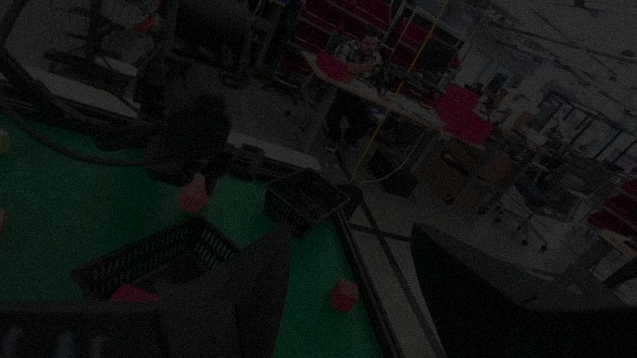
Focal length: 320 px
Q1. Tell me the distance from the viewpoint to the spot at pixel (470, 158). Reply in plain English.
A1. Depth: 3.52 m.

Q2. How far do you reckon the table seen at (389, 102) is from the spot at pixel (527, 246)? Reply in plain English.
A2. Roughly 2.50 m in a straight line.

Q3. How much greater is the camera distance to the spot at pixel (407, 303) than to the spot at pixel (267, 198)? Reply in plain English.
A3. by 1.33 m

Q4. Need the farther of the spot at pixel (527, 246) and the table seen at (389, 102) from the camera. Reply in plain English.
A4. The spot at pixel (527, 246), I'd say.

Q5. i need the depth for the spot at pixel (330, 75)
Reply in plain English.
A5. Depth: 2.45 m.

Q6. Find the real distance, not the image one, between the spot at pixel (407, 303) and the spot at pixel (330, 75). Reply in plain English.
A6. About 1.69 m apart.

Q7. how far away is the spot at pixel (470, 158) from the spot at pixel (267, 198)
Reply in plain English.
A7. approx 3.46 m

